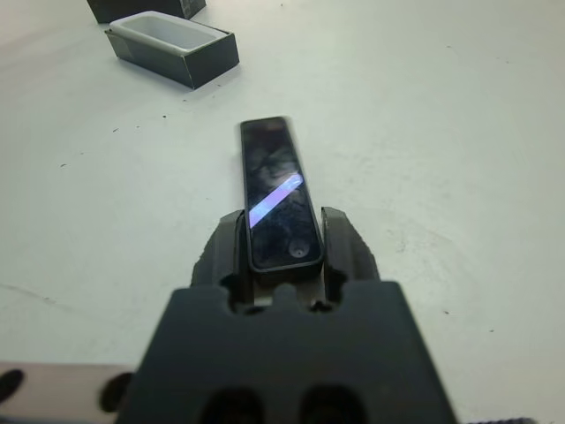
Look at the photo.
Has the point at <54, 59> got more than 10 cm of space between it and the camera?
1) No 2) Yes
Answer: 2)
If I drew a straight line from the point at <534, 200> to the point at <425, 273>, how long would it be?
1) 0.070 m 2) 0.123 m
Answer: 1)
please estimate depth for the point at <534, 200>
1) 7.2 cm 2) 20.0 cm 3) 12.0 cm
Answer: 3)
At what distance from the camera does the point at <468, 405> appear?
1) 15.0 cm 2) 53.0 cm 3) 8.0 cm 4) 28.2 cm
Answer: 3)
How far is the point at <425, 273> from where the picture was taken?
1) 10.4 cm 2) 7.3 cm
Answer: 1)
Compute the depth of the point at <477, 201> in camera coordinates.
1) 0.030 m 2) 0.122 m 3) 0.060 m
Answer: 2)
